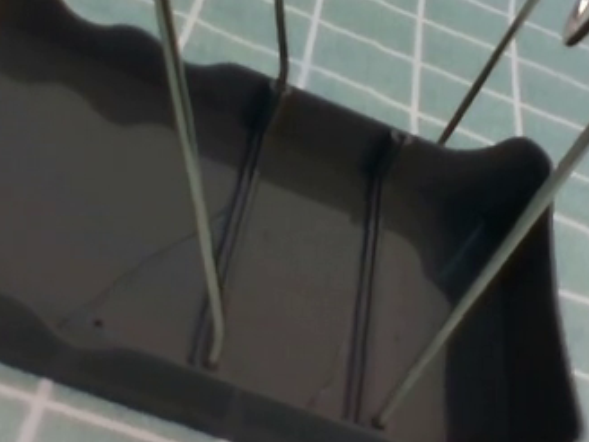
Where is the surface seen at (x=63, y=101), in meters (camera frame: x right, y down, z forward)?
(-0.076, -0.039, 0.360)

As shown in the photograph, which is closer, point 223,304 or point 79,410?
point 79,410

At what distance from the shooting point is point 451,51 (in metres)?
0.488

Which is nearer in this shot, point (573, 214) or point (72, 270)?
point (72, 270)

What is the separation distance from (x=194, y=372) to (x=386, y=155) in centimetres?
14.2

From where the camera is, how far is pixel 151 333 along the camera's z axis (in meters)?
0.304

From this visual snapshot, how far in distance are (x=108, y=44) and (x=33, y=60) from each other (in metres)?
0.026

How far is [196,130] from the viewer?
37.6 centimetres

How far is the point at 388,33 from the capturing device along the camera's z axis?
0.478 meters

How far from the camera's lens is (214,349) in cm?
30.6

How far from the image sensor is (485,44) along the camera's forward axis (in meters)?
0.504

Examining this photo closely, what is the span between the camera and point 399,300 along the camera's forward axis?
35.2 centimetres

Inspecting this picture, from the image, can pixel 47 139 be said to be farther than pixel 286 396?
Yes

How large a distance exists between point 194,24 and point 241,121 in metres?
0.063

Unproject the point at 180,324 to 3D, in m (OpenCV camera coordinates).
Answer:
(-0.033, 0.030, 0.311)

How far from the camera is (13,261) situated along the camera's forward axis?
30.5cm
